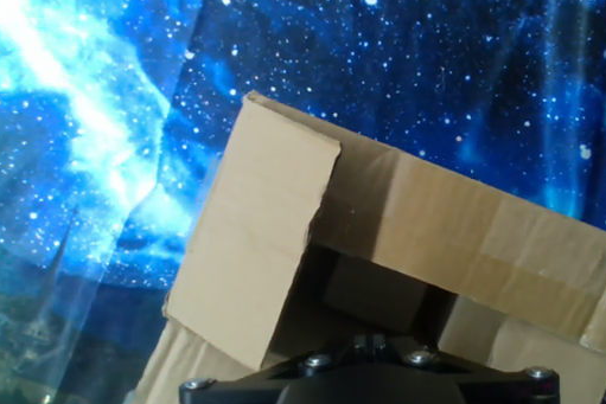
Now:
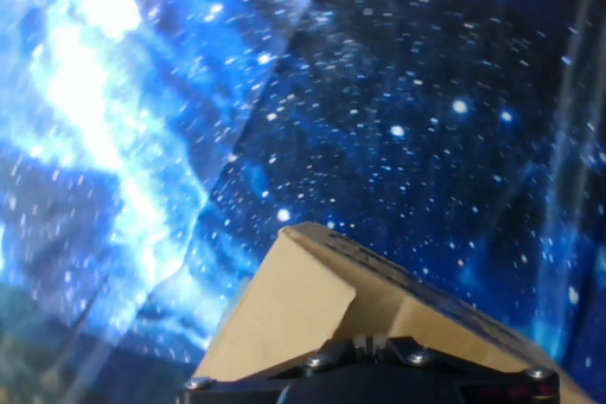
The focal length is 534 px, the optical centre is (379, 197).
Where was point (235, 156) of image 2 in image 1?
[192, 53]
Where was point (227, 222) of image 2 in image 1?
[196, 129]
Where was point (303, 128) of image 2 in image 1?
[263, 10]
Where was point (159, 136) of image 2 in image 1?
[104, 42]
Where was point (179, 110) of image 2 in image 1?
[122, 7]
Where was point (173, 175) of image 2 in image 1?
[128, 85]
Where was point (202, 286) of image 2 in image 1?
[181, 204]
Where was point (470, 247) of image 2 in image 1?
[467, 119]
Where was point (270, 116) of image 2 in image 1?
[225, 0]
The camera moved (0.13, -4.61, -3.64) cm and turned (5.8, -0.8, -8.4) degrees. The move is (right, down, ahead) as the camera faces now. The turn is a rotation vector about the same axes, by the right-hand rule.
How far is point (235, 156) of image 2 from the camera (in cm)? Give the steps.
Same point in image 1: (192, 53)
Lens distortion: small
Corrected for the turn = (192, 53) rotated by (-5.8, 0.8, 8.4) degrees = (223, 86)
Parallax in y = 86 - 156 = -70 px
Pixels from centre = 86 - 197 = -111 px
Depth = (focal length · move down - pixels from centre · move ahead) / parallax = (534 · (-4.61) - (-111) · (-3.64)) / (-70) = (-2461.74 - 404.04) / (-70) = -2865.78 / (-70) = 40.9 cm
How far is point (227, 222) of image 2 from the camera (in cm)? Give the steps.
Same point in image 1: (196, 129)
Lens distortion: small
Corrected for the turn = (196, 129) rotated by (-5.8, 0.8, 8.4) degrees = (214, 158)
Parallax in y = 158 - 222 = -64 px
Pixels from centre = 158 - 197 = -39 px
Depth = (focal length · move down - pixels from centre · move ahead) / parallax = (534 · (-4.61) - (-39) · (-3.64)) / (-64) = (-2461.74 - 141.96) / (-64) = -2603.7 / (-64) = 40.7 cm
